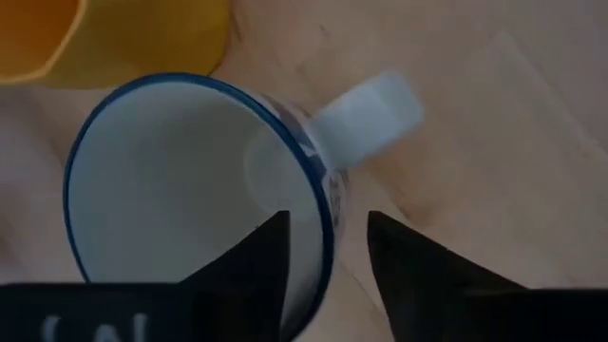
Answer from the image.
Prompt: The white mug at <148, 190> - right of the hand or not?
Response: No

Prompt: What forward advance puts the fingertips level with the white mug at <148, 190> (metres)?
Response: 0.009m

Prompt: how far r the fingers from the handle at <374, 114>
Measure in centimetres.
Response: 4.8cm

